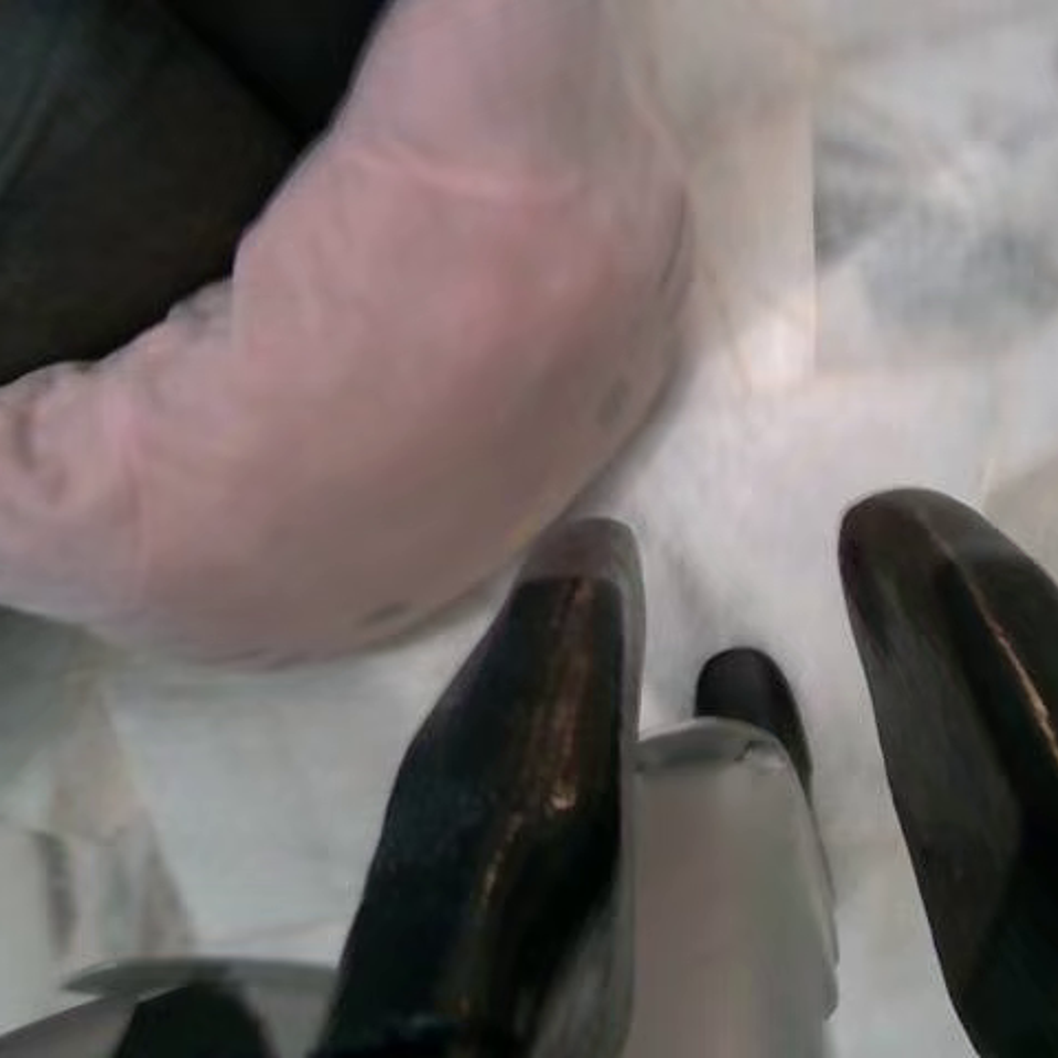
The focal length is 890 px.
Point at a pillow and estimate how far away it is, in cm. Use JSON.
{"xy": [366, 419], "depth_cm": 41.3}
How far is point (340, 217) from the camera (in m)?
0.391
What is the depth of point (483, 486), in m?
0.488
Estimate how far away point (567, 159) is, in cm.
40.4
